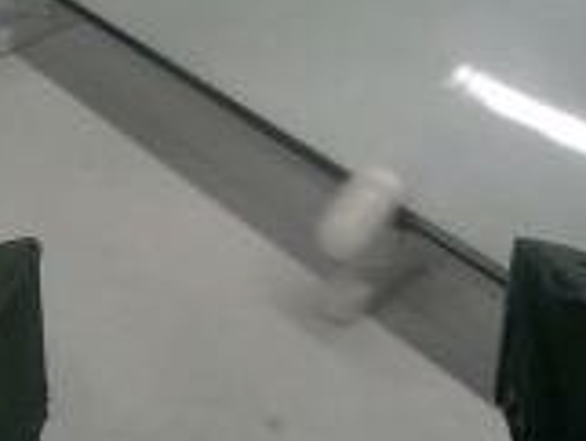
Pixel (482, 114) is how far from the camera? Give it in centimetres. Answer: 17.4cm
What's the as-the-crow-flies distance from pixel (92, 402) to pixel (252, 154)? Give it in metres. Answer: 0.092m
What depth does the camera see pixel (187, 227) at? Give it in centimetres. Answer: 21.9cm
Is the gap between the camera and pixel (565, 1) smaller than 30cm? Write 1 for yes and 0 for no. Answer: 1
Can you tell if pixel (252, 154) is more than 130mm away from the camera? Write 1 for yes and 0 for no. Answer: 1
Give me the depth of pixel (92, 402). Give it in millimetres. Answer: 180mm
